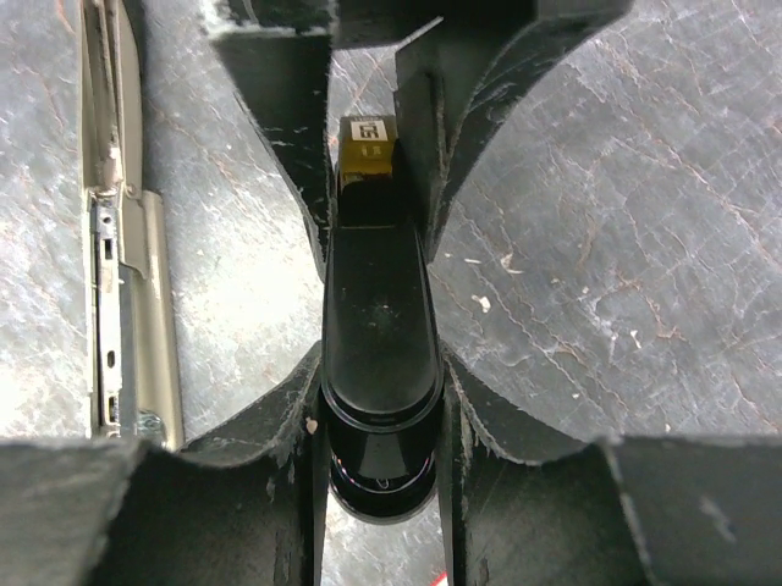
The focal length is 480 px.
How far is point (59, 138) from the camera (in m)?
0.280
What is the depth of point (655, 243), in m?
0.243
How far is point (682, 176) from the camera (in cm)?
24.8
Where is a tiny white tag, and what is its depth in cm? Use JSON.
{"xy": [364, 128], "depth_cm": 18.1}
